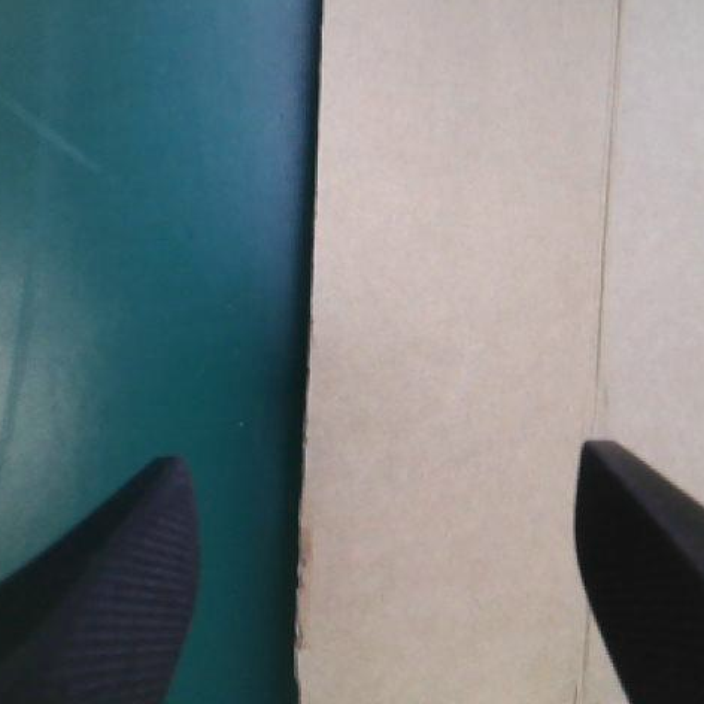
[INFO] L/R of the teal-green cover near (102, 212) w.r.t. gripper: Left
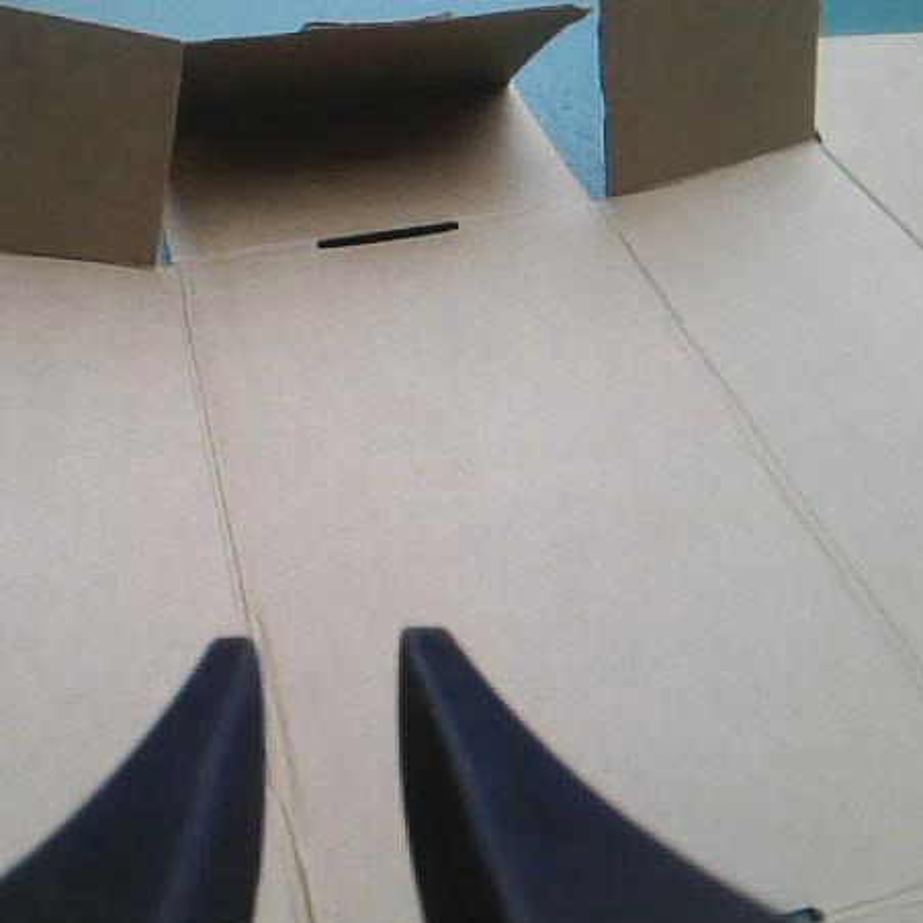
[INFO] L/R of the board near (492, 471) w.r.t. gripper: Right
